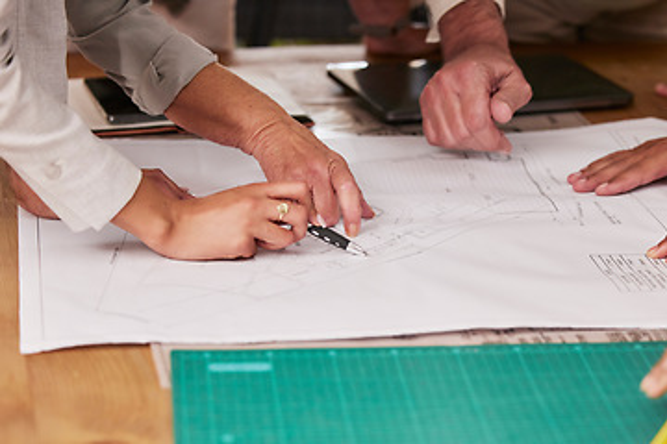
the pen @ <336, 239> real width: 0.01 m
the pen @ <336, 239> depth: 1.34 m
